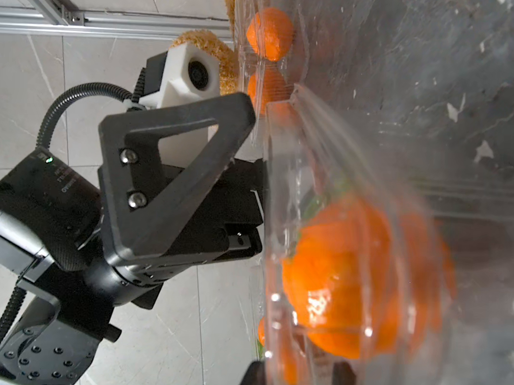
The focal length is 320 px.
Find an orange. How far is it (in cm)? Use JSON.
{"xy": [269, 34], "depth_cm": 38.0}
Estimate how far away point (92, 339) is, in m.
0.236
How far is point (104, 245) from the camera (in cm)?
14.0
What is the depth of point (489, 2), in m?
0.120
